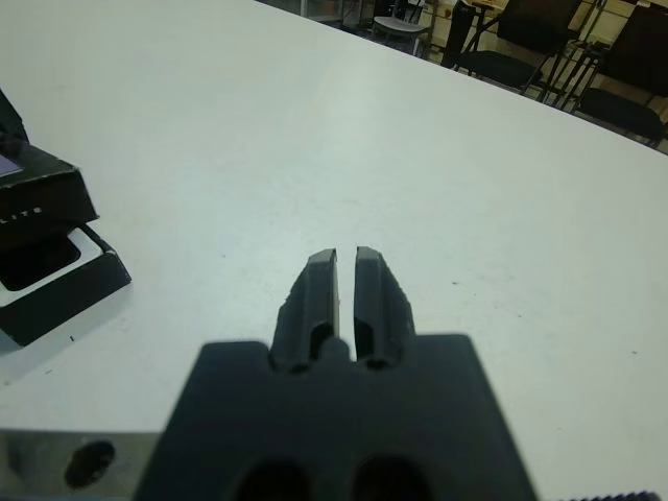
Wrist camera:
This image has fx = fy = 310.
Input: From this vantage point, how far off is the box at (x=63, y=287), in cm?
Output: 12.7 cm
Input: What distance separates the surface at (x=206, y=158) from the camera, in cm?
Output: 23.9 cm
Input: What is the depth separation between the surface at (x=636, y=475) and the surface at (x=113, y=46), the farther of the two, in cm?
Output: 25.7 cm
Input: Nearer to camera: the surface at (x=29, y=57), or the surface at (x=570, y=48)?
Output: The surface at (x=29, y=57)
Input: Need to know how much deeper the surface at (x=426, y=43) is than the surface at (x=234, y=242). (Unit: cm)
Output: 265.2 cm
